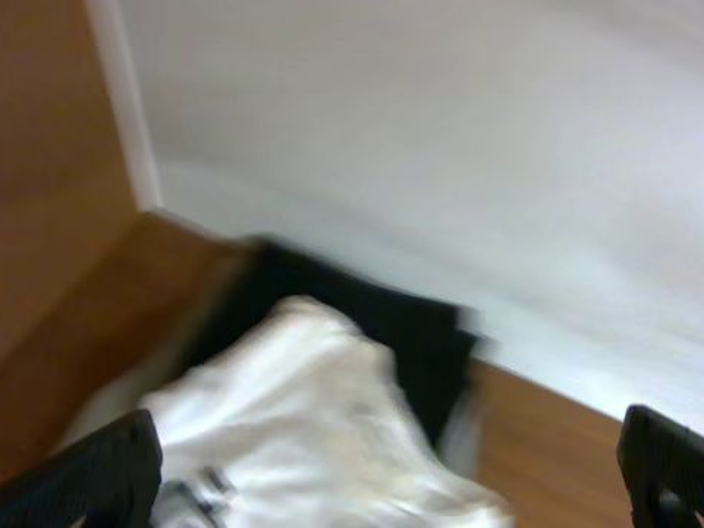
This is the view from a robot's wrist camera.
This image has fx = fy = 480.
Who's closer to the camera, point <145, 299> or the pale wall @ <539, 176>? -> I'd say the pale wall @ <539, 176>.
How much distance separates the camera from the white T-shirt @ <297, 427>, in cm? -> The camera is 38.0 centimetres from the white T-shirt @ <297, 427>.
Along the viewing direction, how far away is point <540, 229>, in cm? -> 36.0 centimetres from the camera.
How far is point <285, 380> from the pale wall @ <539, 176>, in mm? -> Roughly 256 millimetres.
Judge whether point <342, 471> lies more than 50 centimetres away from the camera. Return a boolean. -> false
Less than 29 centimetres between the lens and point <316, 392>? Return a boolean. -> false
